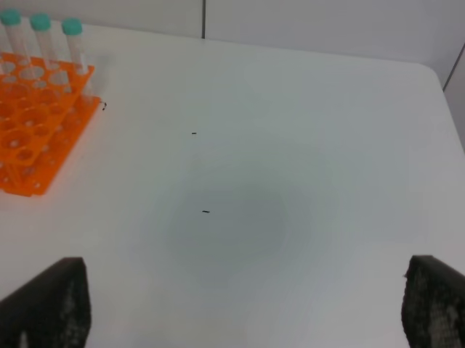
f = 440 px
> Which way is the rack at pixel [36, 138], left or right of the gripper jaws?
left
> Tool tip moves 20 cm along its heading. Still short of the rack at pixel [36, 138] afterwards? Yes or no?
yes
